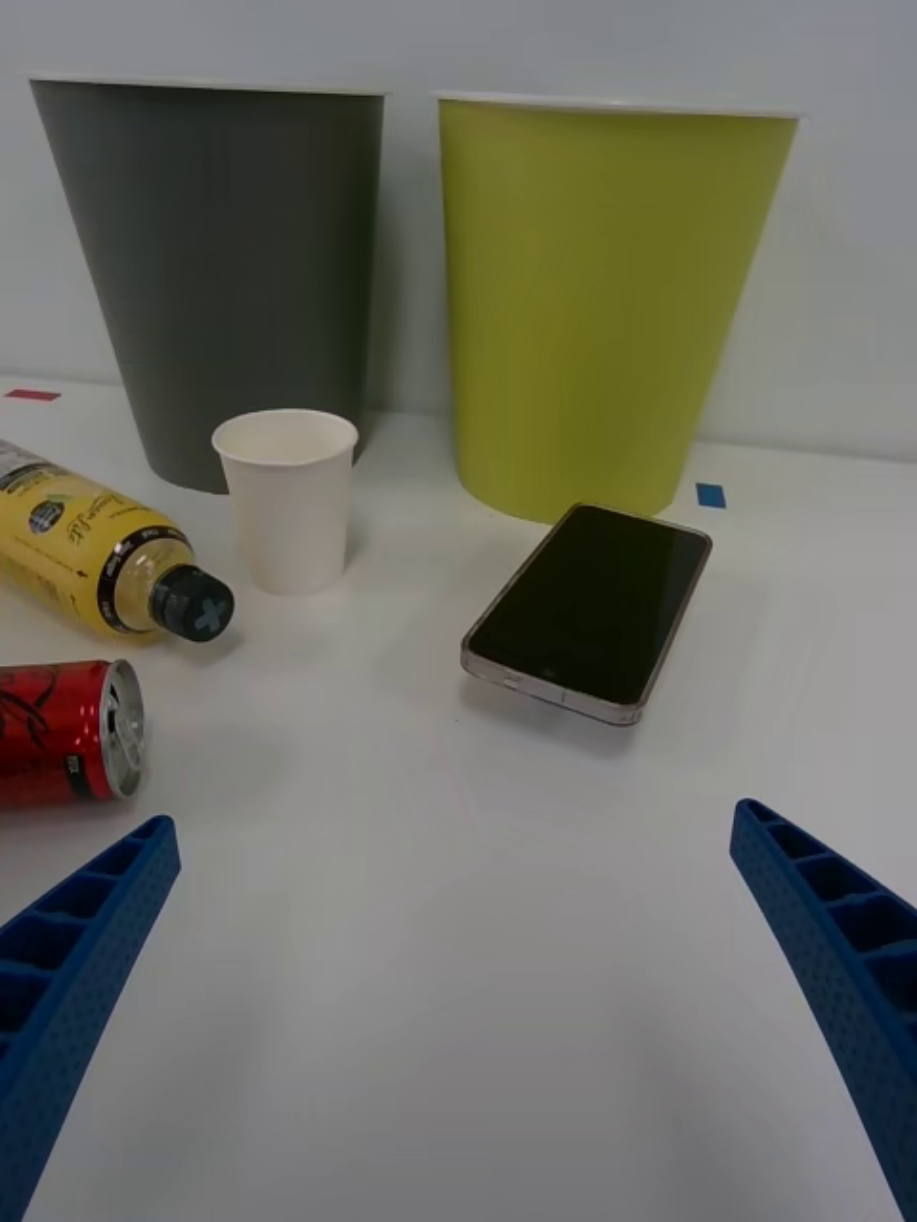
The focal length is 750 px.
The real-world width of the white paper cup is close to 5.9 cm.
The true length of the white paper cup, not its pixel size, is 9.9 cm.
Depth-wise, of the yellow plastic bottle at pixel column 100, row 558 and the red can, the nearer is the red can.
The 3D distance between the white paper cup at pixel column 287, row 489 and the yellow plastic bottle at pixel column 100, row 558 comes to 8.9 cm.
